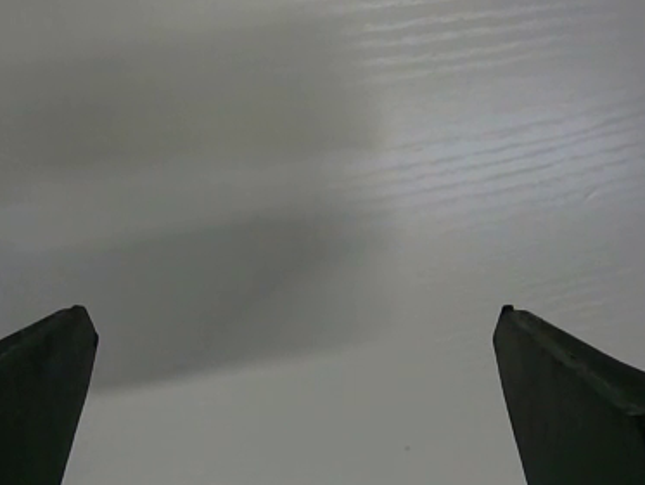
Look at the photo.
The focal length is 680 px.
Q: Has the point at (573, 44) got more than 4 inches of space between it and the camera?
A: yes
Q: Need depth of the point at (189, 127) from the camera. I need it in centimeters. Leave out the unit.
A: 17.4
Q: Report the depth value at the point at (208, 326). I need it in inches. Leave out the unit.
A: 8.0
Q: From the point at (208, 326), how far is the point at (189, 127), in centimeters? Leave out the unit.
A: 6.2
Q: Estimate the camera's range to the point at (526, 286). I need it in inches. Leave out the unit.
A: 8.6
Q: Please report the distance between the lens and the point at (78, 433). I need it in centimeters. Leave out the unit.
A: 21.4
